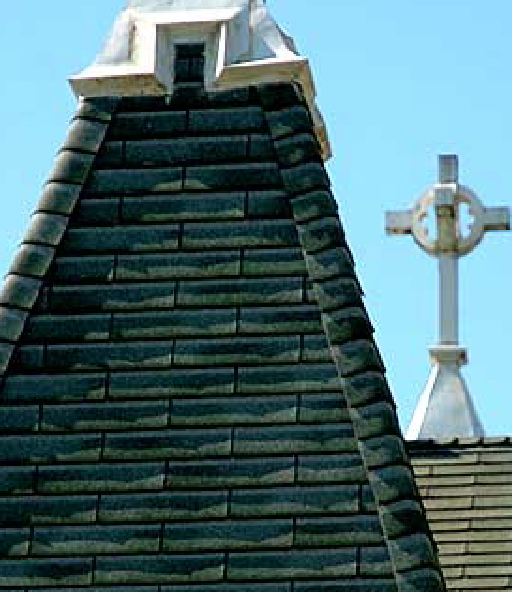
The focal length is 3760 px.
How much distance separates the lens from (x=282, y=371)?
1672 centimetres

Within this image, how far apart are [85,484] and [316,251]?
5.06ft

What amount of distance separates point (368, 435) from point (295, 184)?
4.82ft

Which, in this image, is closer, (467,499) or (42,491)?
(42,491)

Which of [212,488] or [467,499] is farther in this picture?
[467,499]

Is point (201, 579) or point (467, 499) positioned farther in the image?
point (467, 499)

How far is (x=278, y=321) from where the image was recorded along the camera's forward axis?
16876 millimetres

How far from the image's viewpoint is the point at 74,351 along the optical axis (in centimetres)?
1695

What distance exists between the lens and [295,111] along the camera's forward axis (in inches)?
692

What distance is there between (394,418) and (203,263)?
49.8 inches

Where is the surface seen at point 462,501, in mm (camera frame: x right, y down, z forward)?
(1283, 1277, 23386)

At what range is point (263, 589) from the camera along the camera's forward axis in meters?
16.0

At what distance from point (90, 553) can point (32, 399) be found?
90cm

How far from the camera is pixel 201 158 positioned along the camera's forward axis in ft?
57.6

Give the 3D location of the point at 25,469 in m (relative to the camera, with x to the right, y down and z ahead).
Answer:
(-1.02, 0.76, 16.58)

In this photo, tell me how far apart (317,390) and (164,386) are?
0.71m

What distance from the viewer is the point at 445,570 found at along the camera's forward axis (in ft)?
73.8

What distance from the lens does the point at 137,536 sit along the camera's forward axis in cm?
1628

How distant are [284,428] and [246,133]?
5.72ft

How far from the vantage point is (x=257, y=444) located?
54.1ft

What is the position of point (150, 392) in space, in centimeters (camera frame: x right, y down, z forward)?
(-47, 43, 1678)
